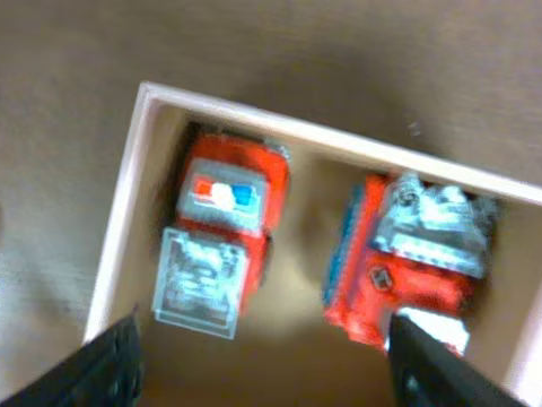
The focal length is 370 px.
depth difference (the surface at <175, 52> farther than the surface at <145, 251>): 54 millimeters
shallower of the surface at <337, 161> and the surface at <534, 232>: the surface at <534, 232>
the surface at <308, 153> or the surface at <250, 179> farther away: the surface at <308, 153>
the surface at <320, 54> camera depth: 240 millimeters
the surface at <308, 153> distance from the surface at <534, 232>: 128 millimeters
